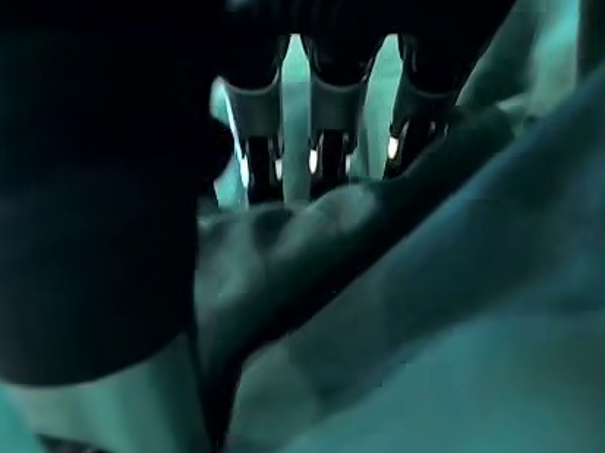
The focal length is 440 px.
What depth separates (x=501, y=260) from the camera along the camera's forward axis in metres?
0.10

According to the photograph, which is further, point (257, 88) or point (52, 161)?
point (257, 88)

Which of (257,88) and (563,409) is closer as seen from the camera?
(563,409)

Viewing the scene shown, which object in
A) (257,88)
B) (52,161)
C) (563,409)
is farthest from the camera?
(257,88)

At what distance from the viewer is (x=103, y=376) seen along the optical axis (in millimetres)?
67

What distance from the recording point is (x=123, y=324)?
0.07 metres

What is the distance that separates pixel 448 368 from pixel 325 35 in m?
0.07

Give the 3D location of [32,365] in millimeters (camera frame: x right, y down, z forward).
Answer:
(-41, 21, 65)

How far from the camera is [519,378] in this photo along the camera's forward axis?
3.37 inches

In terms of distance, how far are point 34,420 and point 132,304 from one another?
0.03 metres

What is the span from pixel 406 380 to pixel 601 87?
75mm

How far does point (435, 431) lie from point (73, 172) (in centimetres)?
8.1

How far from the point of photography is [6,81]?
4.9 centimetres

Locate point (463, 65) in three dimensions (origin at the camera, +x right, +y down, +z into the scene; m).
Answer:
(0.039, -0.039, 0.115)

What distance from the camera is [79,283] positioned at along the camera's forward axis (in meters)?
0.06

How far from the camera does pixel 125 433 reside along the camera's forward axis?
71 millimetres

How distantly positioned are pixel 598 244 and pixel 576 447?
0.04 meters

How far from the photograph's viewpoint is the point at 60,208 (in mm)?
54

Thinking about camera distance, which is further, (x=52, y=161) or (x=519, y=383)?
(x=519, y=383)

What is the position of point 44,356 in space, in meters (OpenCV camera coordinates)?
(-0.039, 0.020, 0.064)

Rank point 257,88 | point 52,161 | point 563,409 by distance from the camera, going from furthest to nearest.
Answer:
1. point 257,88
2. point 563,409
3. point 52,161

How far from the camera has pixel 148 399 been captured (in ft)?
0.23
